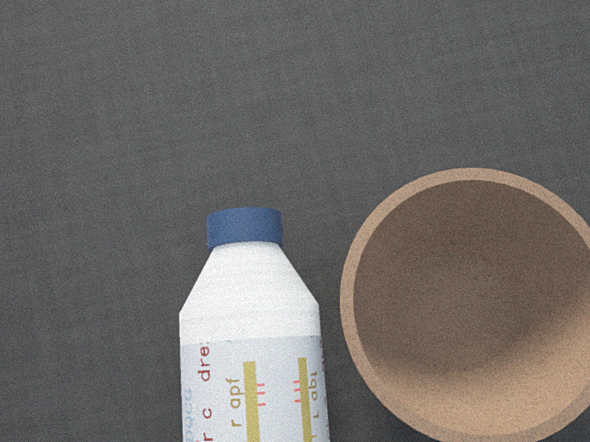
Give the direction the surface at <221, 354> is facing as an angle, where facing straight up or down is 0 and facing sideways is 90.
18°
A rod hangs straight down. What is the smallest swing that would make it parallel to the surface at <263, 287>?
56°
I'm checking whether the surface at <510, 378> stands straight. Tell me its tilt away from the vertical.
42°
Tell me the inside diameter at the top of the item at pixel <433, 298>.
0.093m
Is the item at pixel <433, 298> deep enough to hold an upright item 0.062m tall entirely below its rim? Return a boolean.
False
